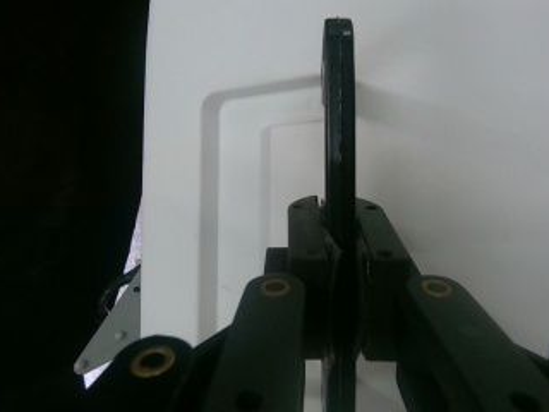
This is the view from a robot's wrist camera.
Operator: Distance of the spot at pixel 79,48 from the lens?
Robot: 37.4 in
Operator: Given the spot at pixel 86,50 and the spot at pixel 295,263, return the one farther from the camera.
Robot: The spot at pixel 86,50
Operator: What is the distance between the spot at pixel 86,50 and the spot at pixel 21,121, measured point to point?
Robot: 9.1 in
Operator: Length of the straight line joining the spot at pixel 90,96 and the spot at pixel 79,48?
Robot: 4.6 in
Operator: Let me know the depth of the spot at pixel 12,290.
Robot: 39.6 in
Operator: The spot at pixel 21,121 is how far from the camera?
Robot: 36.1 in
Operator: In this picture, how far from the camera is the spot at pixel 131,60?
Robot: 40.9 in
